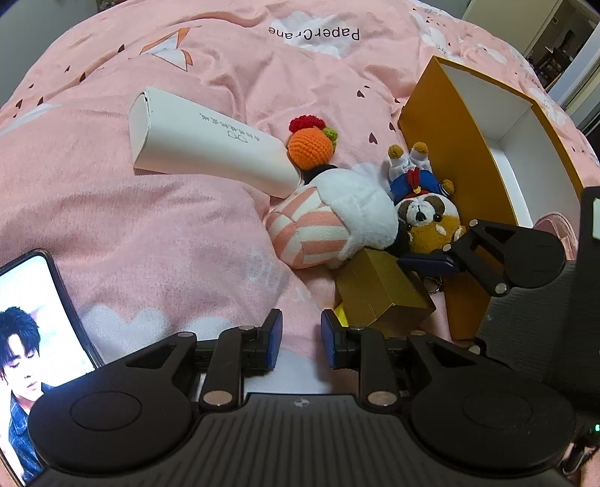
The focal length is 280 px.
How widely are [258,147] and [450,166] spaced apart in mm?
185

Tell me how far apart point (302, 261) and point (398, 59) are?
0.42m

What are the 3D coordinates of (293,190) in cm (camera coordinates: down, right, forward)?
(-5.7, -0.8, 25.5)

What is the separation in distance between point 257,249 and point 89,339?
0.340 ft

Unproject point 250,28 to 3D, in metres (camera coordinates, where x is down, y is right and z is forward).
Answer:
(-0.361, -0.084, 0.341)

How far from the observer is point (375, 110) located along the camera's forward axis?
299 mm

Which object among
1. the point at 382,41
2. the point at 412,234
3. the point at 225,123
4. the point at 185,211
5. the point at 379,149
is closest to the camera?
the point at 185,211

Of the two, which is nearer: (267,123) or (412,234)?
(412,234)

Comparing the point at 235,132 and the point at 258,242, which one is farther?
the point at 235,132

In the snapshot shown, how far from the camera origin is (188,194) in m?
0.14

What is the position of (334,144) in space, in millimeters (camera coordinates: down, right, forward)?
(-104, 32, 258)

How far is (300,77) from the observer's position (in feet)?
1.11

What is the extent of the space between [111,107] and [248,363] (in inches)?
8.00

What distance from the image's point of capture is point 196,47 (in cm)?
24.9

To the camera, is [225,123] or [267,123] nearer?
[225,123]

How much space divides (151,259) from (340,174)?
15.3 centimetres

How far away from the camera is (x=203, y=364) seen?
8.5cm

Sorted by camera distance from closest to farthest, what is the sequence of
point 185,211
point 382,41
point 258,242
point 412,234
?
point 185,211
point 258,242
point 412,234
point 382,41

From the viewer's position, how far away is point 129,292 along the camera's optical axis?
10.0 centimetres

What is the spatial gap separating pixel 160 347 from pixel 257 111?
0.27 meters

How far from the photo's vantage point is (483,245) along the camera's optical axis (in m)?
0.15

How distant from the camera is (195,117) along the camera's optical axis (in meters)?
0.17

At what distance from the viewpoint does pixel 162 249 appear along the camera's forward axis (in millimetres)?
118
